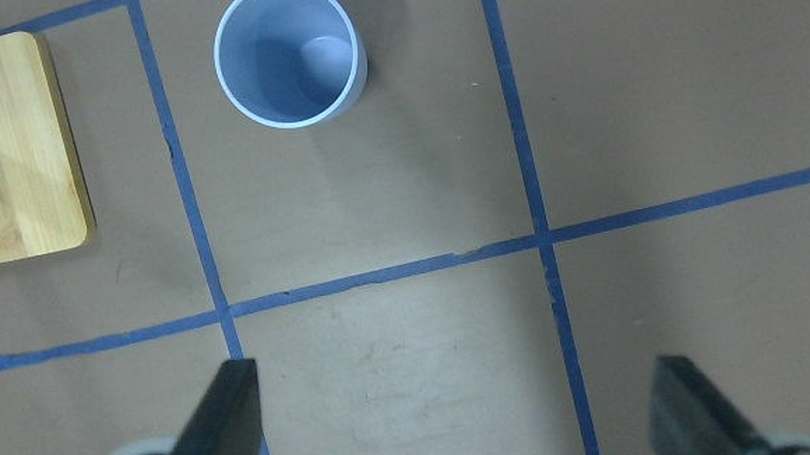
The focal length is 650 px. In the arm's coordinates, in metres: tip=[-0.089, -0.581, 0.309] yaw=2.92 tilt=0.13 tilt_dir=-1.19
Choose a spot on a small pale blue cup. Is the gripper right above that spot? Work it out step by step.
Small pale blue cup: pixel (291, 57)
Where the gripper would land: (466, 227)
Error right in the picture ≈ -0.117 m
Error up in the picture ≈ 0.116 m
Picture right, in the arm's axes = (cos(yaw), sin(yaw)) = (cos(2.92), sin(2.92)) = (-0.976, 0.220)
Picture up, in the arm's axes = (-sin(yaw), cos(yaw)) = (-0.220, -0.976)
Move = error right × picture right + error up × picture up = -0.117 × (-0.976, 0.220) + 0.116 × (-0.220, -0.976) = (0.089, -0.139) m
Target = tip + move = (-0.089, -0.581) + (0.089, -0.139) = (0.000, -0.720) m
Length of the move = √(0.089² + (-0.139)²) = 0.165 m
Lined up (within 0.02 m)? 0.165 ≥ 0.02, so no
